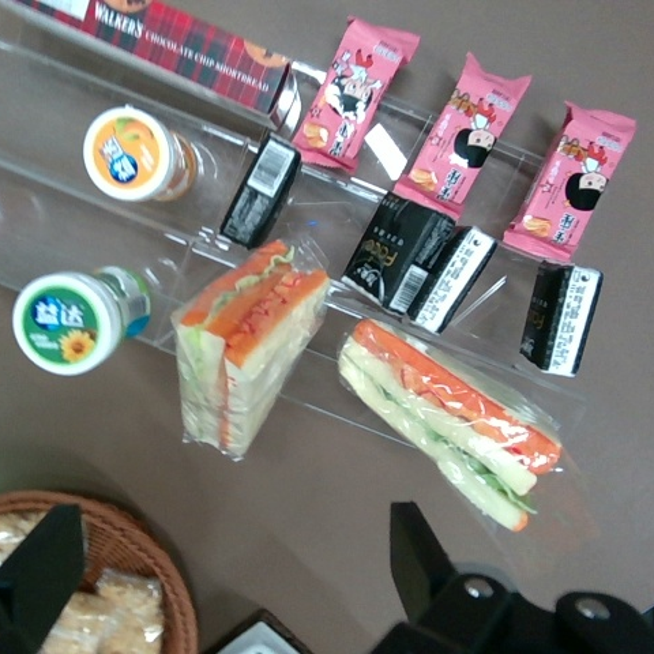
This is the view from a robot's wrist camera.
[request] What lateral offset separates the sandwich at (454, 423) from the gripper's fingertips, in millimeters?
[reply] Right by 108 millimeters
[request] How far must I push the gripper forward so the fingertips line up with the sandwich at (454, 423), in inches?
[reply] Roughly 5.3 inches
